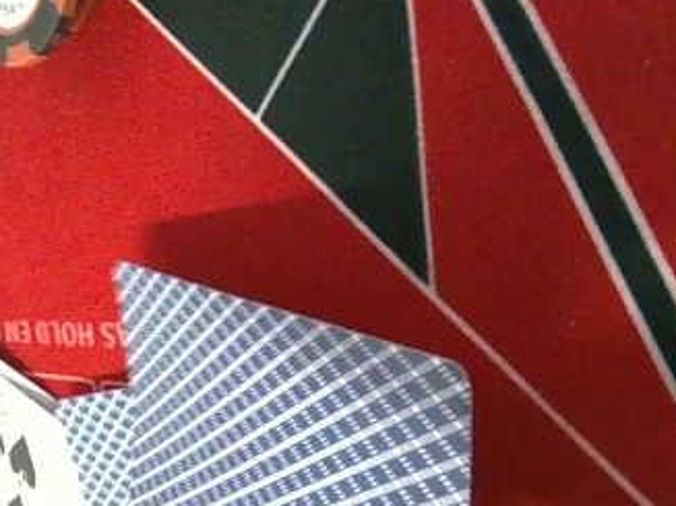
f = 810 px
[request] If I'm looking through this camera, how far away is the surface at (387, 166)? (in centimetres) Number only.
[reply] 11.9
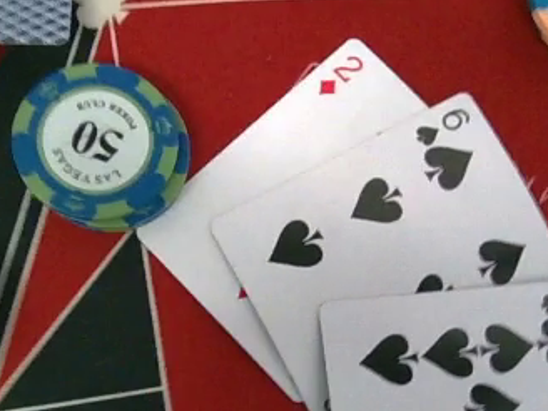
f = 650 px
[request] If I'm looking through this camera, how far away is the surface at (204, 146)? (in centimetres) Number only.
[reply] 17.5
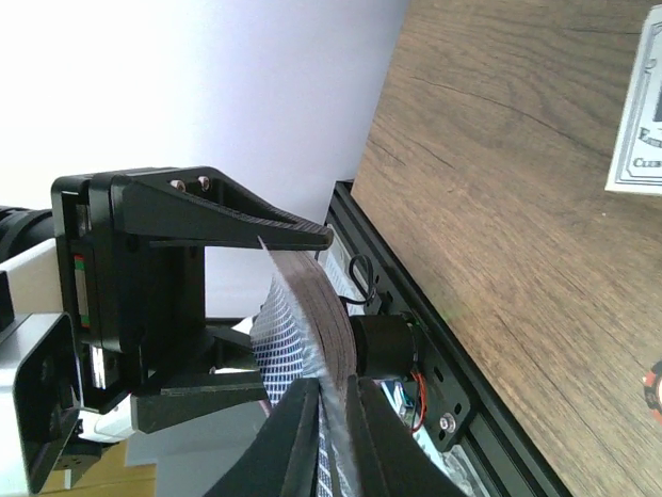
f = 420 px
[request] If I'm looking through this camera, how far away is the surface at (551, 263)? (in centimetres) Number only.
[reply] 28.1
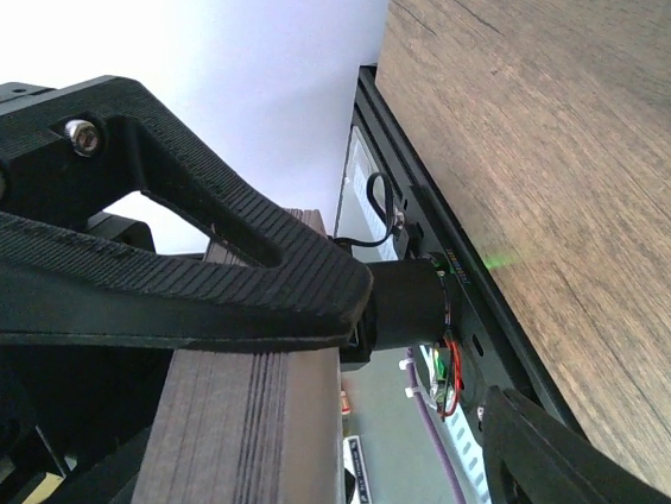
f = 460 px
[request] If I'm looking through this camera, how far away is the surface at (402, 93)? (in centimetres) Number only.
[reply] 40.4
